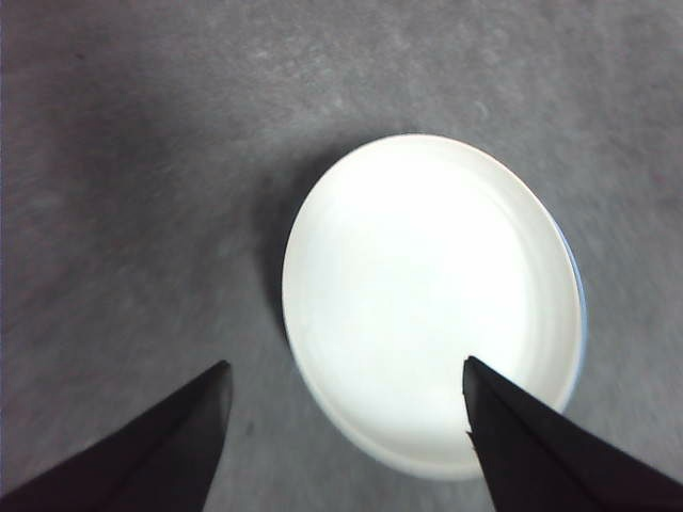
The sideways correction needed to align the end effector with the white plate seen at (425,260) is 4.9 centimeters to the right.
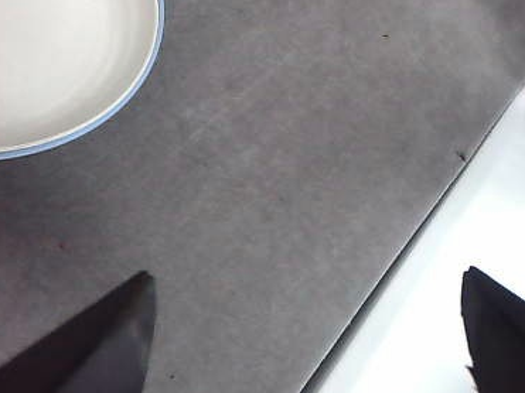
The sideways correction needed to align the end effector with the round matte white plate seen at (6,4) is 16.1 centimeters to the left.
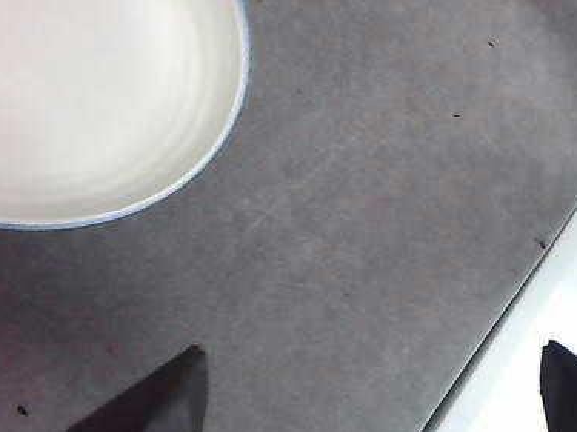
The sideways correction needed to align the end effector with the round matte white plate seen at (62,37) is 14.0 centimeters to the left.
